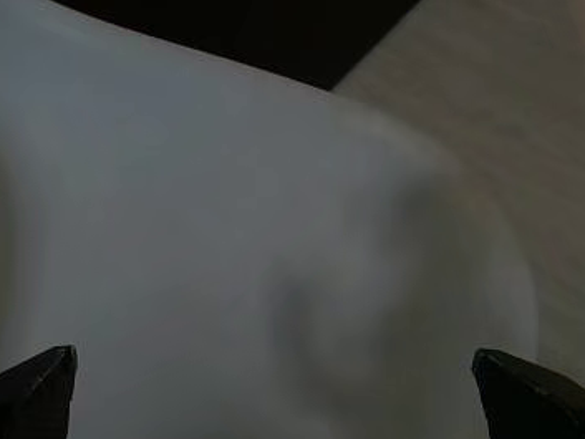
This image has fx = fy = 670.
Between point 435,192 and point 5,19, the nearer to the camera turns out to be point 435,192.
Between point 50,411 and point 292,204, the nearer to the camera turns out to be point 50,411.
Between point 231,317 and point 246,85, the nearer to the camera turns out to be point 231,317.
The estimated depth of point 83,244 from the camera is thirty-six centimetres.
